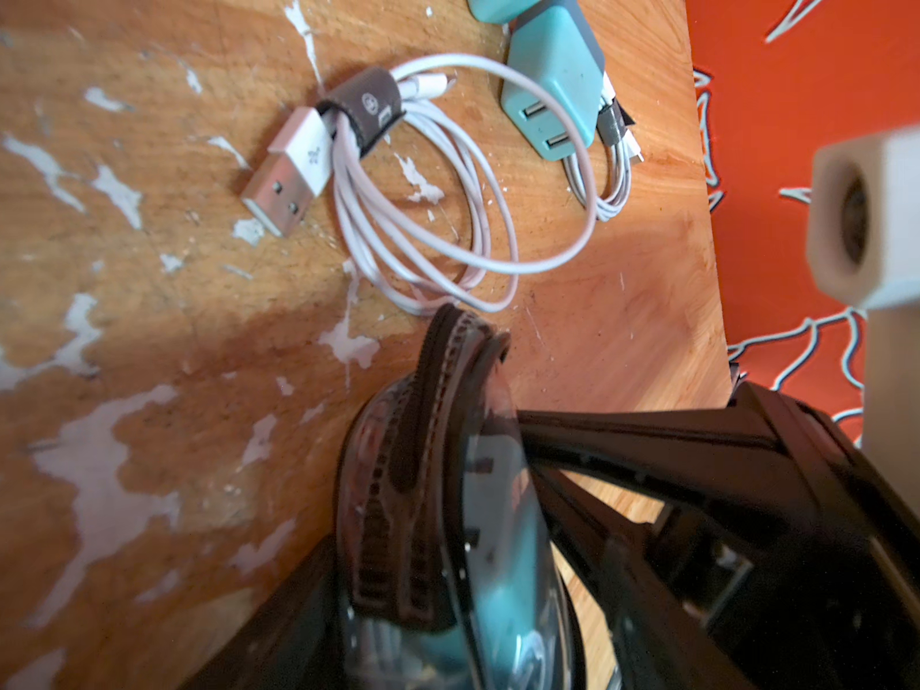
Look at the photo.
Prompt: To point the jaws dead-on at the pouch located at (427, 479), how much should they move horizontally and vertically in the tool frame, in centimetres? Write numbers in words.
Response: one centimetre to the left, then three centimetres up

